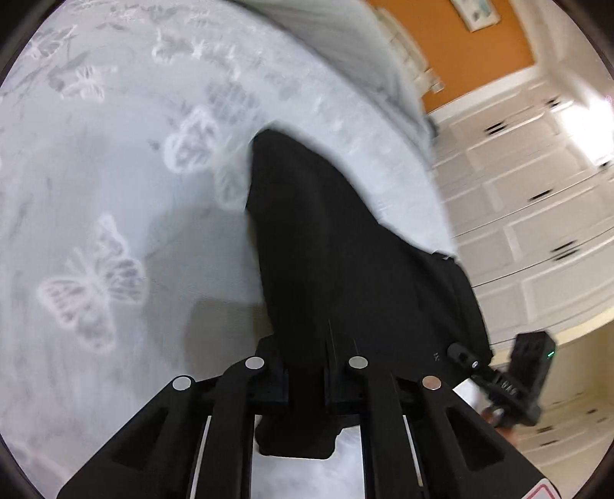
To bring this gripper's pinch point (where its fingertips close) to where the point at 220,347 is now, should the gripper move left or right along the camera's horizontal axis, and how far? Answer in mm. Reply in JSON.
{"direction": "left", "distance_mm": 57}

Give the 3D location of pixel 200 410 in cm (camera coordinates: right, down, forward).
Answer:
(-3.7, 5.2, 6.3)

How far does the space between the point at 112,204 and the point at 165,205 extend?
0.040 meters

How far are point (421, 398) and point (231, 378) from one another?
2.47 inches

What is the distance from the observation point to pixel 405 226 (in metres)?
0.457

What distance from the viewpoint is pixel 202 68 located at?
0.203 meters

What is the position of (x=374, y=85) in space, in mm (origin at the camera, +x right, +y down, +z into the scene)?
(255, -667, 717)

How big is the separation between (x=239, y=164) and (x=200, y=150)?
0.040 meters

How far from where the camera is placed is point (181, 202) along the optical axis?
15.0cm

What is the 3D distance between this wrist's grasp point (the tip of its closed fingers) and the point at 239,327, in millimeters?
54

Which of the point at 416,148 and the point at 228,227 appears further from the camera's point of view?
the point at 416,148

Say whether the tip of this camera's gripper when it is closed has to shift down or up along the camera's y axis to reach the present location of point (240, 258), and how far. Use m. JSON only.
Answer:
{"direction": "up", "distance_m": 0.034}

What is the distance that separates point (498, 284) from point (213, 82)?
5.537 feet

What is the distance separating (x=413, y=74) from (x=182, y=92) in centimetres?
186.5

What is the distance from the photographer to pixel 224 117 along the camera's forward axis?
205mm

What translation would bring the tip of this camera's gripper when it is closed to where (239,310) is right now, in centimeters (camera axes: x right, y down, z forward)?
(-4.8, 0.2, 2.7)

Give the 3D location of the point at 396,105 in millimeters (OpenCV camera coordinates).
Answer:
(395, -688, 861)

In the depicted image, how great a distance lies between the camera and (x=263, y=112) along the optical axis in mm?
254

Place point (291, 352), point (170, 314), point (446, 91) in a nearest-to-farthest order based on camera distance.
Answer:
1. point (291, 352)
2. point (170, 314)
3. point (446, 91)

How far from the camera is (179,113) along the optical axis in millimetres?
166

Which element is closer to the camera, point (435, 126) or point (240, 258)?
point (240, 258)

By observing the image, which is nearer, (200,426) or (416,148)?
(200,426)

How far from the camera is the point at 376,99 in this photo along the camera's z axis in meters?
0.783

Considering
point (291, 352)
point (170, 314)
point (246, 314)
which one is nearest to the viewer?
point (291, 352)

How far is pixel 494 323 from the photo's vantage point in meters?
1.116

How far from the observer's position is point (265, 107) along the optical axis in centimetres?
26.1

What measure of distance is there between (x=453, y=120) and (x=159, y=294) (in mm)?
2615
